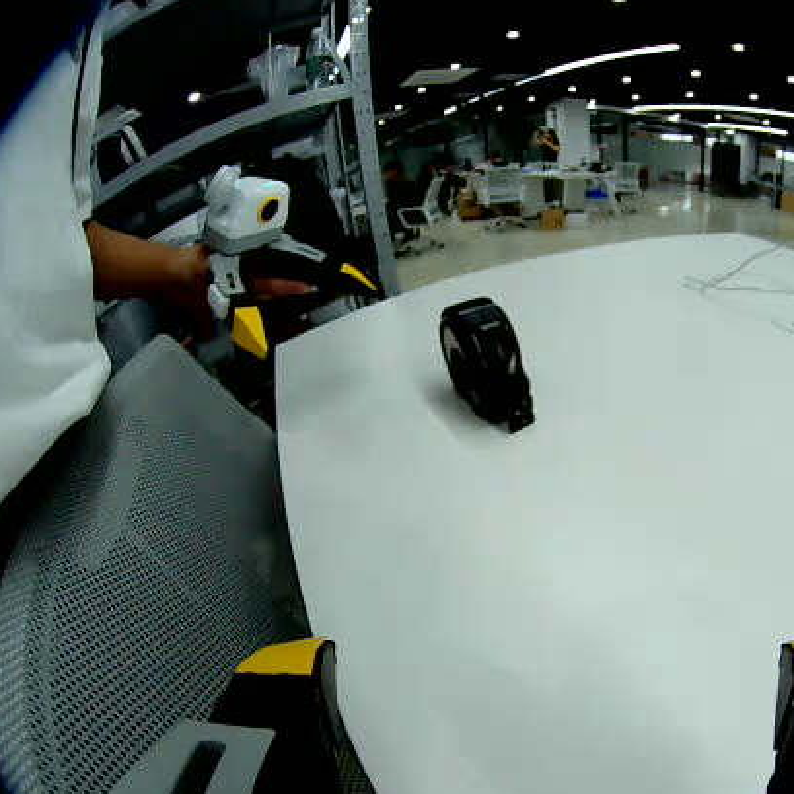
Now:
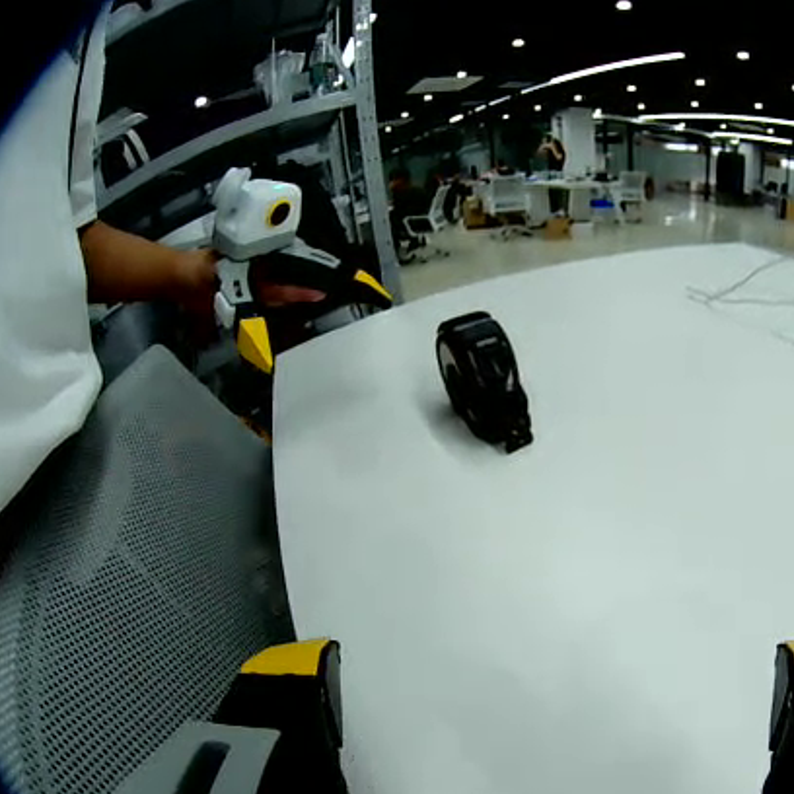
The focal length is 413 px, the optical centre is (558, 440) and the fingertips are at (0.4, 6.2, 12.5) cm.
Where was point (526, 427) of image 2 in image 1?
[529, 408]
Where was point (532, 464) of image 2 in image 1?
[534, 448]
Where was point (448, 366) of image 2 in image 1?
[452, 350]
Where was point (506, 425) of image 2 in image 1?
[509, 405]
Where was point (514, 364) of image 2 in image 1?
[516, 348]
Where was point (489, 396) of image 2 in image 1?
[492, 377]
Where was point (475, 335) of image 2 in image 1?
[479, 320]
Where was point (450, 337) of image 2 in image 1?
[454, 322]
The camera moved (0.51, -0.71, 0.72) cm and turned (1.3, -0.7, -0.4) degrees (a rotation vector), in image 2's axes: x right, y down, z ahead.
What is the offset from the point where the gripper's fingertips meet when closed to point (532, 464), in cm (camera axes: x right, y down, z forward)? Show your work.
In image 1: (534, 448)
Lens distortion: small
Without the rotation = (534, 448) rotated by (-1.3, 0.7, 0.4) degrees = (539, 457)
Parallax in x = 539 - 532 = 7 px, too small to triangulate
Depth ~ 28.6 cm
Right of the camera = (x - centre x) * depth / focal length = (532 - 558) * 28.6 / 413 = -1.8 cm
Down from the camera = (y - centre y) * depth / focal length = (464 - 440) * 28.6 / 413 = 1.7 cm
From the fingertips = (right, down, depth) - fingertips = (-1.8, 1.7, 28.6) - (0.4, 6.2, 12.5) = (-2.2, -4.5, 16.1) cm
Would closing now pinch that exact spot? no
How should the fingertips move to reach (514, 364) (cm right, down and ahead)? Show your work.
In image 1: (516, 348)
Lens distortion: small
Without the rotation = (516, 348) rotated by (-1.3, 0.7, 0.4) degrees = (522, 358)
Parallax in x = 522 - 514 = 8 px, too small to triangulate
Depth ~ 29.6 cm
Right of the camera = (x - centre x) * depth / focal length = (514 - 558) * 29.6 / 413 = -3.2 cm
Down from the camera = (y - centre y) * depth / focal length = (364 - 440) * 29.6 / 413 = -5.4 cm
From the fingertips = (right, down, depth) - fingertips = (-3.2, -5.4, 29.6) - (0.4, 6.2, 12.5) = (-3.6, -11.6, 17.1) cm
Would closing now pinch that exact spot? no
